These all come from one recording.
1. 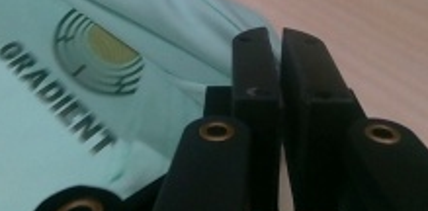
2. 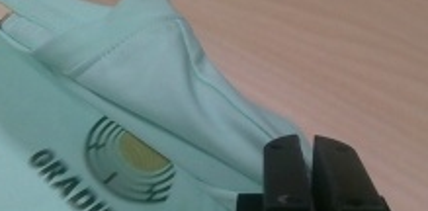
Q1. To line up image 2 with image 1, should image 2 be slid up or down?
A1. Up

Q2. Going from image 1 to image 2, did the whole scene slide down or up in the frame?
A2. Down

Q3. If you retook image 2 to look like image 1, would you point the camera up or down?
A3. Down

